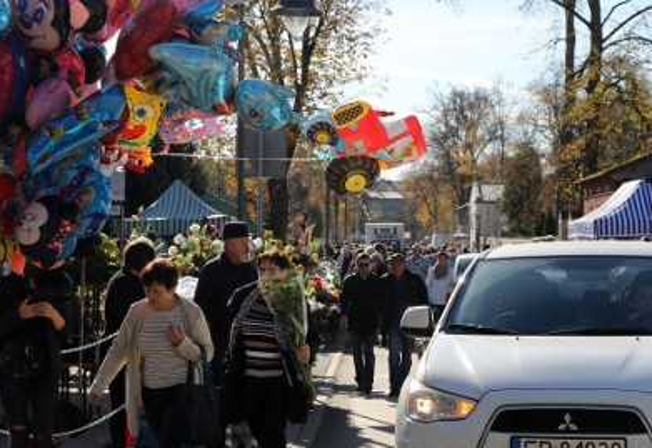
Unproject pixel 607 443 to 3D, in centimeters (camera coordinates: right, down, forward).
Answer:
(140, 109, 692)

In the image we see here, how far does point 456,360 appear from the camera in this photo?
750 centimetres

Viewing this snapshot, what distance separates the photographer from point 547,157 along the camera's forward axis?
2569 inches

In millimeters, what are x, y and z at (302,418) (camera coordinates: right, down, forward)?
(-163, 1363, 9724)

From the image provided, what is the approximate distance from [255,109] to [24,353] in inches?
131

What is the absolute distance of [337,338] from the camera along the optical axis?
30741 millimetres

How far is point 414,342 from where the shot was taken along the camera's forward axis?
61.3 feet

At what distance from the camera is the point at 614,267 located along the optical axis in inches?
339

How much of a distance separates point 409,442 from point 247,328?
8.06 feet

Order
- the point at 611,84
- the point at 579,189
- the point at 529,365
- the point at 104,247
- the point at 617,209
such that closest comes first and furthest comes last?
the point at 529,365 → the point at 104,247 → the point at 617,209 → the point at 611,84 → the point at 579,189

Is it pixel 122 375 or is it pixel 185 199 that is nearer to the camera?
pixel 122 375

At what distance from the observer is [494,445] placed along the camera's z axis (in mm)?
7022

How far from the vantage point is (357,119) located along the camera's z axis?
1441cm

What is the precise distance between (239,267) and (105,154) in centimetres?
173

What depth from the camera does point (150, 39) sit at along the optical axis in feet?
33.5

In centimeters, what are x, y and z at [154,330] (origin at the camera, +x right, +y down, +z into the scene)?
(-109, 68, 884)

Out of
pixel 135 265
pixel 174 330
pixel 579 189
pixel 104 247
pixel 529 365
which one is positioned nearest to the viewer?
pixel 529 365

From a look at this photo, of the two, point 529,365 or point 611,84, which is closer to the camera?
point 529,365

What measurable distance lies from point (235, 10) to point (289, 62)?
15001 mm

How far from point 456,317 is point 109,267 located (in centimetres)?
743

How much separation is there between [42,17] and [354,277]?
385 inches

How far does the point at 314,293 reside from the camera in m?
21.4

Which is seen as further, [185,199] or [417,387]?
[185,199]
